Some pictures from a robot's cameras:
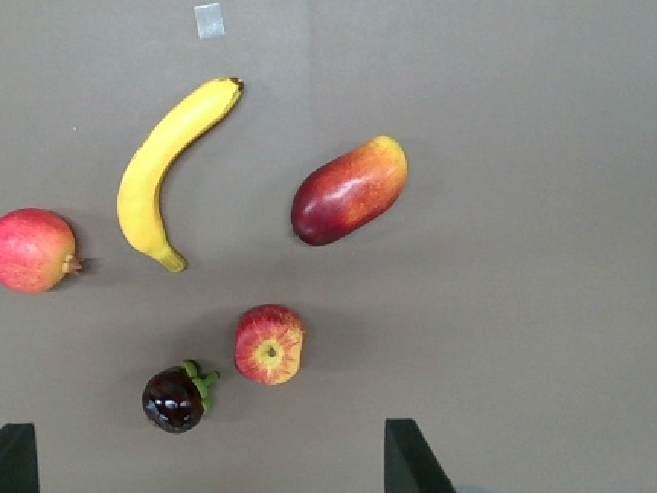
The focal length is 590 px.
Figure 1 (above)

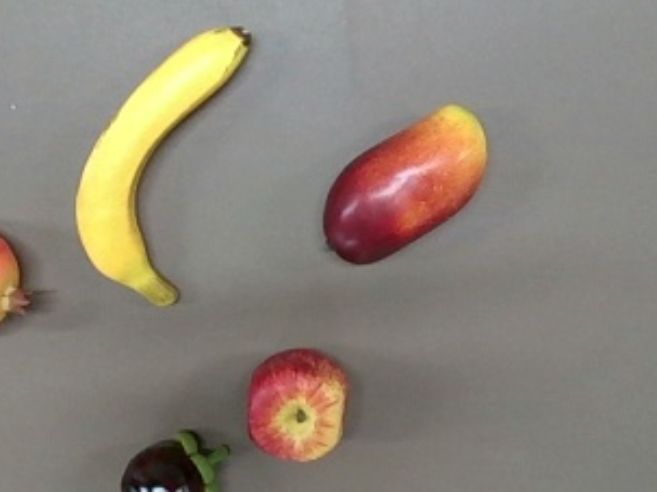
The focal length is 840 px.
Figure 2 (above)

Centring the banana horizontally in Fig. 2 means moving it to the right.
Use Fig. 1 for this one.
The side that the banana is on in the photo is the left.
